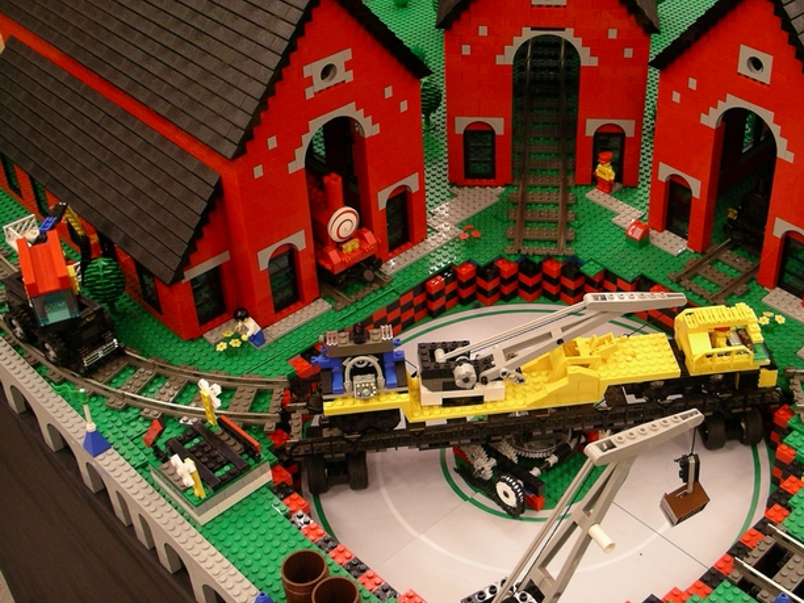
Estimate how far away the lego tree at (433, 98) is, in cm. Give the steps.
Edges: (430, 76), (430, 126)
Actual size ≈ 5.6 cm
Size in pixels = 126 − 76 = 50 px
Focal length ≈ 1120 px
Distance = focal length × actual size ÷ size in pixels = 1120 × 5.6 ÷ 50 = 125.4 cm
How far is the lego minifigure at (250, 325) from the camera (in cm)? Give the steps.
Edges: (234, 311), (263, 345)
Actual size ≈ 3.8 cm
Size in pixels = √((263 − 234)² + (345 − 311)²) = 45 px
Distance = focal length × actual size ÷ size in pixels = 1120 × 3.8 ÷ 45 = 94.6 cm
